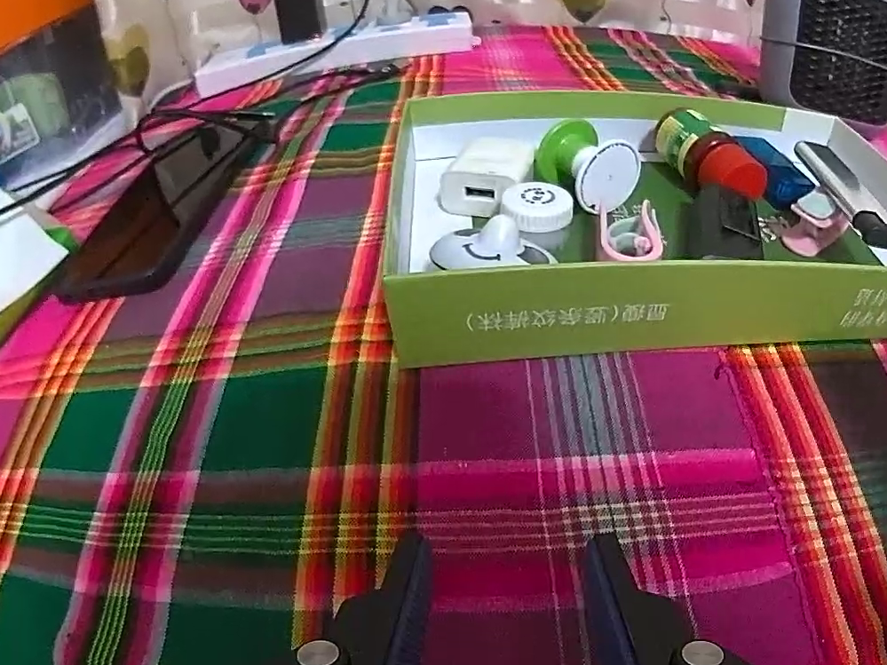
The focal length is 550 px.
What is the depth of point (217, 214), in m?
0.234
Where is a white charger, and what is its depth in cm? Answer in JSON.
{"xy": [487, 169], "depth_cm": 20.1}
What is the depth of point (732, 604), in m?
0.118
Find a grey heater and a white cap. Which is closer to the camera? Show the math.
Grey heater: at (837, 25), depth ≈ 24.2 cm
White cap: at (541, 209), depth ≈ 18.5 cm
Depths: 18.5 < 24.2
Closer to the camera: white cap
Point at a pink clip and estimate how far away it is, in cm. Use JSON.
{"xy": [629, 241], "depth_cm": 18.4}
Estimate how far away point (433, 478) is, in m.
0.142
